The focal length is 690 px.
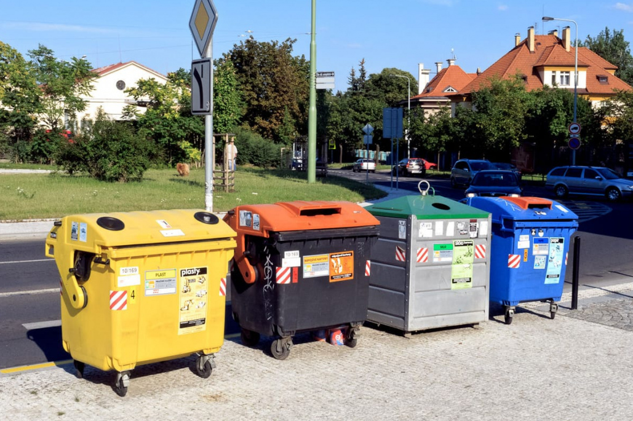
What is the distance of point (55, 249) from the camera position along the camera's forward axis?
225 inches

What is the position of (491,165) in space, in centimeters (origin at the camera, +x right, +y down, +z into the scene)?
(920, -236, 3646)

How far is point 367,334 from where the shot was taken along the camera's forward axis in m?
7.50

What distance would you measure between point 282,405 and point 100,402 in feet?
4.58

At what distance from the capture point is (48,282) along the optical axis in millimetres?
10395

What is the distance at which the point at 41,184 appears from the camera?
24889 mm

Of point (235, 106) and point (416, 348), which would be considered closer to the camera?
point (416, 348)

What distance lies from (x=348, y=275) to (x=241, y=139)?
41195 millimetres

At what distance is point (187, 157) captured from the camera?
40.6 metres

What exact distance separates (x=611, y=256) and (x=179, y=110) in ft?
102

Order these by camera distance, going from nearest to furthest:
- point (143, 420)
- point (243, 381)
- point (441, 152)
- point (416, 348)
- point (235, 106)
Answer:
point (143, 420) < point (243, 381) < point (416, 348) < point (235, 106) < point (441, 152)

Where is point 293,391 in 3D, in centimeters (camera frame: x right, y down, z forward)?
(-19, 148, 568)

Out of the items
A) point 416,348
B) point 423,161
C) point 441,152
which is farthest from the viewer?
point 441,152

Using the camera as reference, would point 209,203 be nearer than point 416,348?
No

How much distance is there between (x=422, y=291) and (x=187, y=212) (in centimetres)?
269

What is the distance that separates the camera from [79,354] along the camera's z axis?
562 cm

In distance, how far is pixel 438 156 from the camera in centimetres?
6071

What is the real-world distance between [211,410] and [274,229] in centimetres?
166

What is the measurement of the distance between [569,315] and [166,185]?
18622mm

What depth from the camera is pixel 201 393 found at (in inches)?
220

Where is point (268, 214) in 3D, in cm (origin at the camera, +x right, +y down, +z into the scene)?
(-43, 4, 625)

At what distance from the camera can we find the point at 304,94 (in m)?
63.4

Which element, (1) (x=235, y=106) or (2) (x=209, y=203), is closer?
(2) (x=209, y=203)
